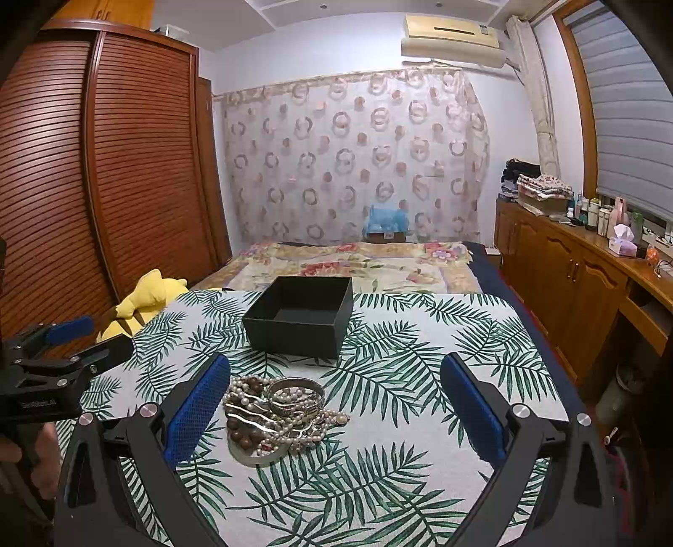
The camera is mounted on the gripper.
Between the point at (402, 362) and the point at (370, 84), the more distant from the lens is the point at (370, 84).
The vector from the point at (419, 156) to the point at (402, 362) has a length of 1.99 metres.
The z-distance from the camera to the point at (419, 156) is 1.84 metres.
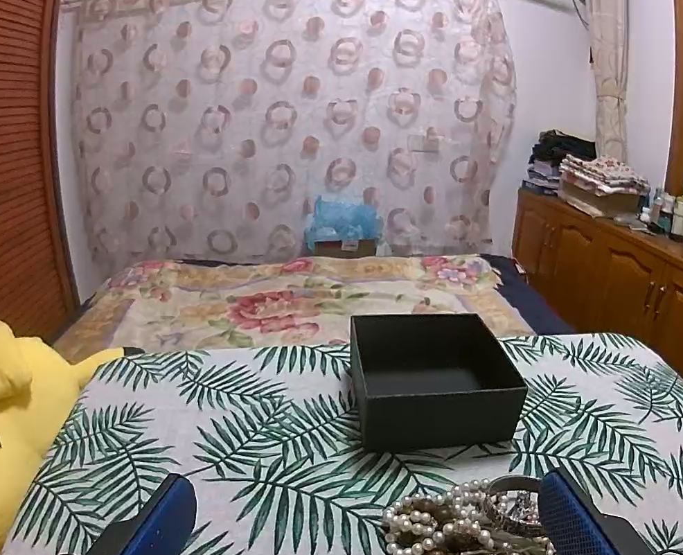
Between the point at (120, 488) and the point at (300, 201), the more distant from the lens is the point at (300, 201).
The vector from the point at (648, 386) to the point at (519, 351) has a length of 0.16 metres.
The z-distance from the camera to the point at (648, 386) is 0.38 metres.
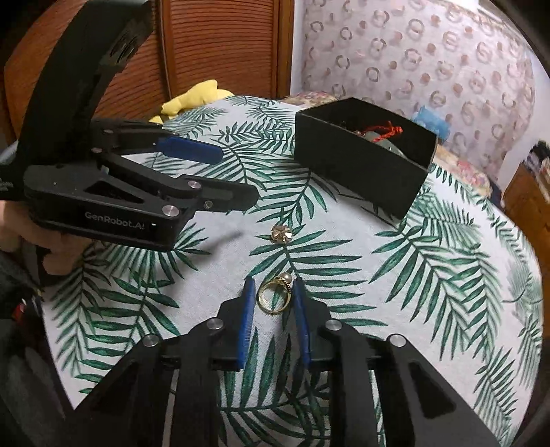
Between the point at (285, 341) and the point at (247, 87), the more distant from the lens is the point at (247, 87).
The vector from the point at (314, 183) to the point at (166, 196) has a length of 0.14 metres.
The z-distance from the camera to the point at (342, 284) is 0.13 metres.
